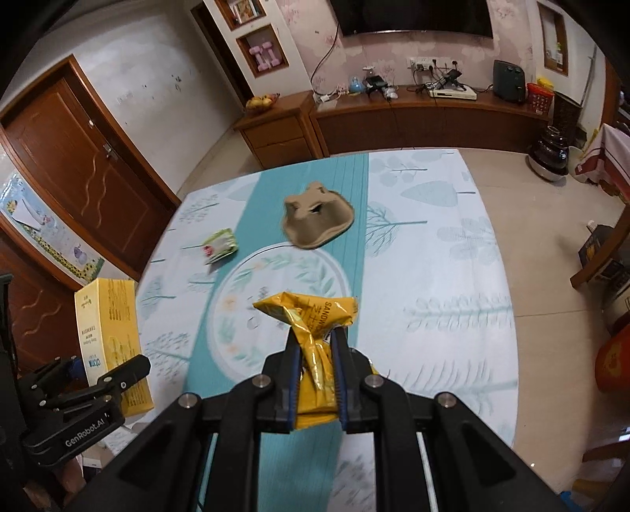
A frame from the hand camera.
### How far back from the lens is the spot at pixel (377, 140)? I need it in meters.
About 1.406 meters.

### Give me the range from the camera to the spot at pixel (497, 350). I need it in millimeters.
About 185 millimeters.

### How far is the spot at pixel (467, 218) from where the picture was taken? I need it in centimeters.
About 27.4 centimeters.

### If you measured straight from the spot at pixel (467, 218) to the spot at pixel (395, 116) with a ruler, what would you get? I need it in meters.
About 1.328 meters.

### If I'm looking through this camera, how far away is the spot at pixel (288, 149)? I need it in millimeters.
About 1476 millimeters.

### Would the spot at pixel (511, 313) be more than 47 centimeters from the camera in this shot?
No.

